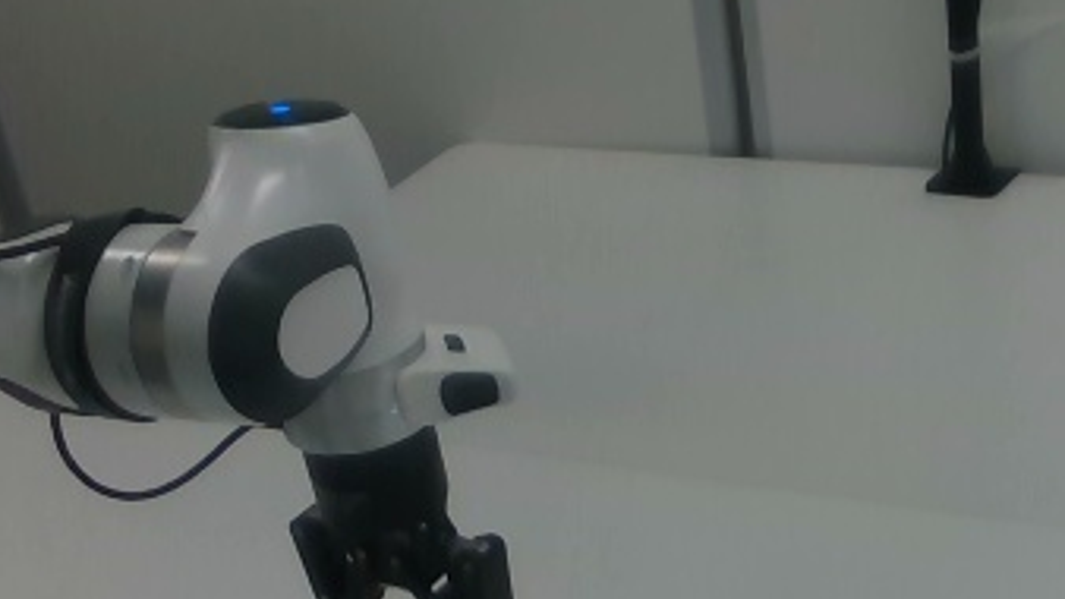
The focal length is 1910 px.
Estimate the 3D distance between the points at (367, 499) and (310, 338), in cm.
14.4
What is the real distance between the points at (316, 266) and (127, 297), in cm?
9.0
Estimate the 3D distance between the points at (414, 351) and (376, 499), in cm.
8.6
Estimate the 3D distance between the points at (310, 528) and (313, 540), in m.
0.008
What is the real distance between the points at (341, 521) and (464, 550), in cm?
7.0
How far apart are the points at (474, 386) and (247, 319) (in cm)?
16.7
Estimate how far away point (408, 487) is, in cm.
105.5
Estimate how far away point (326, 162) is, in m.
0.95
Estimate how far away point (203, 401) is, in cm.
91.7
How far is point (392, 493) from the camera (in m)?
1.05
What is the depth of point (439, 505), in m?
1.08
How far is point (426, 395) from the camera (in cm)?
102.9
